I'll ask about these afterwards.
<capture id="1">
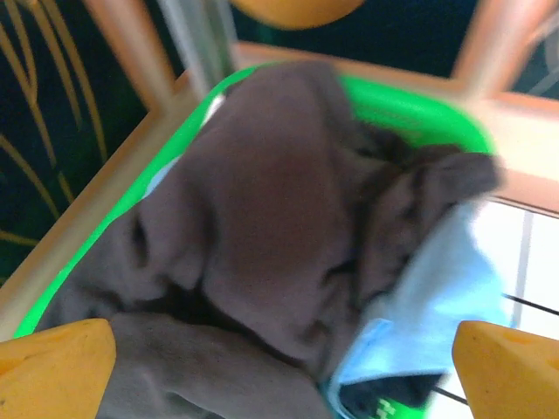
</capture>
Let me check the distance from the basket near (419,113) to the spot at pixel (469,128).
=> 4.4 centimeters.
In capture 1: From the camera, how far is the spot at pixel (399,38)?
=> 28.5 centimeters.
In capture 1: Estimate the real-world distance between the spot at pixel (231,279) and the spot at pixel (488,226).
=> 28.2 centimeters.
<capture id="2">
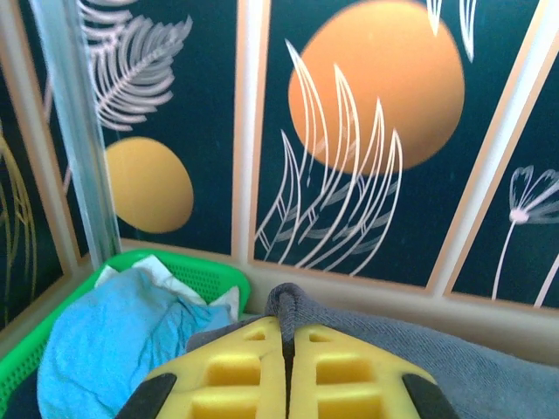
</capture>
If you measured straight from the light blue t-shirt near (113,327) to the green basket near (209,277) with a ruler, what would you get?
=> 19.3 centimeters.
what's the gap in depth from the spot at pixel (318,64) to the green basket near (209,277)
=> 17.6 centimeters.
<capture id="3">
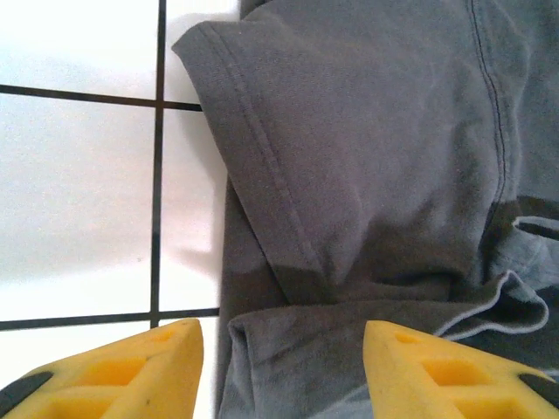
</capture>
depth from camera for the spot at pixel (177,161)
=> 16.5 centimeters.
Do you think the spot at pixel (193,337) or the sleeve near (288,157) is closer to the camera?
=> The spot at pixel (193,337).
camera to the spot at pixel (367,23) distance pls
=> 21.3 centimeters.
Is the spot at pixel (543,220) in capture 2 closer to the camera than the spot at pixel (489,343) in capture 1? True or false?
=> False.
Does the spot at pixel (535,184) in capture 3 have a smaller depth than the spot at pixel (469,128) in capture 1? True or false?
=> True.
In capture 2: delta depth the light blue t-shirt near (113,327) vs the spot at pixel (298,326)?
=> 38.3 centimeters.
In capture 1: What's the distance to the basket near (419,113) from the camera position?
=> 31.0 centimeters.
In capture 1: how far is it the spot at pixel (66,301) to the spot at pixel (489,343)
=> 22.1 centimeters.
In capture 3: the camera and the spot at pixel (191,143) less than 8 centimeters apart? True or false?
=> False.
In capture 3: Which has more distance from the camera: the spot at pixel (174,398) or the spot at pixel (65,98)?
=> The spot at pixel (65,98).
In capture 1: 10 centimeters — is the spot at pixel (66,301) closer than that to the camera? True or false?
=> False.
